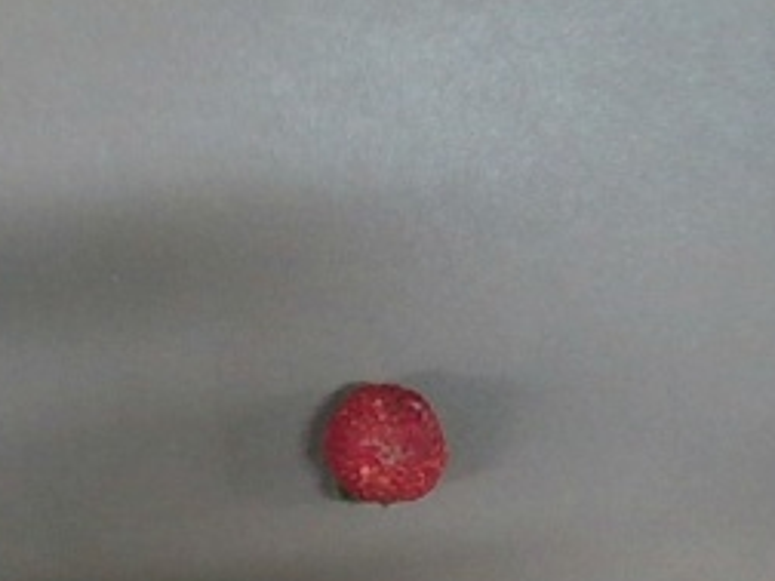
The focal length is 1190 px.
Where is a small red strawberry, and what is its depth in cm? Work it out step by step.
Position in the image: (385, 453)
Endpoints: (324, 444), (444, 444)
Apparent span = 444 - 324 = 120 px
True span ~ 3.1 cm
Distance = focal length * true span / apparent span = 1190 * 3.1 / 120 = 30.7 cm
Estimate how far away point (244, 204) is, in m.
0.307
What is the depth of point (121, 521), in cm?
32.2
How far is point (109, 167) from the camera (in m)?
0.302
